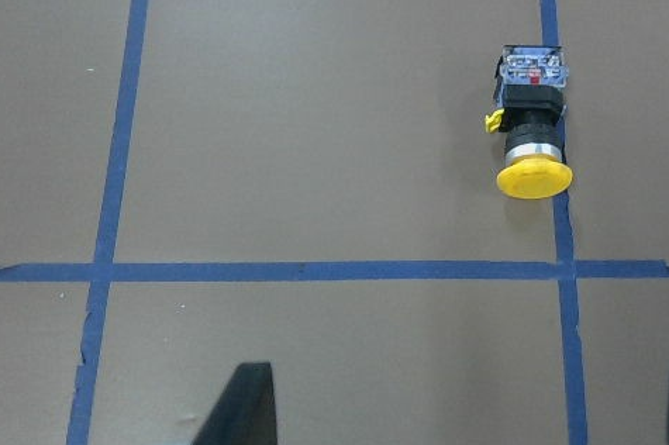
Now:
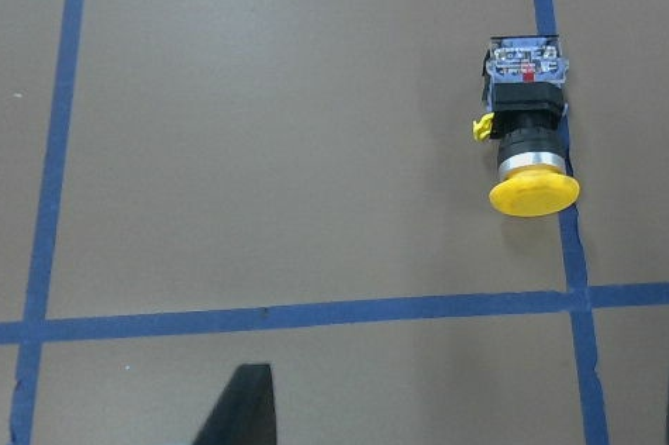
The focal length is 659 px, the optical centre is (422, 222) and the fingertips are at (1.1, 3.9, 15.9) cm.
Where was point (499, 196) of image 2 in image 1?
[504, 179]
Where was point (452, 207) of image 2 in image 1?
[464, 187]
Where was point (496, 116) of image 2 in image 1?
[505, 112]
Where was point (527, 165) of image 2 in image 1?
[530, 154]
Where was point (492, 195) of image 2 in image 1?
[498, 177]
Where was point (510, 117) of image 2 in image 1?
[517, 113]
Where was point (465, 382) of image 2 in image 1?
[467, 334]
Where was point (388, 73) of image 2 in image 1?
[413, 70]
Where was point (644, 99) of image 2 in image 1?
[630, 105]
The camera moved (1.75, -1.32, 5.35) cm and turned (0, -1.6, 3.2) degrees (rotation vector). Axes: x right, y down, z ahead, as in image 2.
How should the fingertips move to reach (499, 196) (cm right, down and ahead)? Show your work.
In image 1: (504, 179)
Lens distortion: small
With the camera's turn undone = (504, 179) rotated by (0, 1.6, -3.2) degrees = (520, 174)
Shift in y = 174 - 196 = -22 px
Pixels from centre = 174 - 222 = -48 px
Depth = (focal length * move down - pixels from centre * move ahead) / shift = (659 * (-1.32) - (-48) * 5.35) / (-22) = (-869.88 - (-256.8)) / (-22) = -613.08 / (-22) = 27.9 cm
Right of the camera = (x - centre x) * depth / focal length = (499 - 422) * 27.9 / 659 = 3.3 cm
Down from the camera = (y - centre y) * depth / focal length = (196 - 222) * 27.9 / 659 = -1.1 cm
From the fingertips = (right, down, depth) - fingertips = (3.3, -1.1, 27.9) - (1.1, 3.9, 15.9) = (2.2, -5.0, 12.0) cm
Is that point where the fingertips would close? no
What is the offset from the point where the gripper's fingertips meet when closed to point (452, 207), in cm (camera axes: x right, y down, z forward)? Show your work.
In image 1: (464, 187)
Lens distortion: small
With the camera's turn undone = (464, 187) rotated by (0, 1.6, -3.2) degrees = (480, 184)
Shift in x = 480 - 452 = 28 px
Pixels from centre = 480 - 422 = 58 px
Depth = (focal length * move right - pixels from centre * move ahead) / shift = (659 * 1.75 - 58 * 5.35) / 28 = (1153.25 - 310.3) / 28 = 842.95 / 28 = 30.1 cm
Right of the camera = (x - centre x) * depth / focal length = (452 - 422) * 30.1 / 659 = 1.4 cm
Down from the camera = (y - centre y) * depth / focal length = (207 - 222) * 30.1 / 659 = -0.7 cm
From the fingertips = (right, down, depth) - fingertips = (1.4, -0.7, 30.1) - (1.1, 3.9, 15.9) = (0.3, -4.6, 14.2) cm
Is that point where the fingertips would close? no
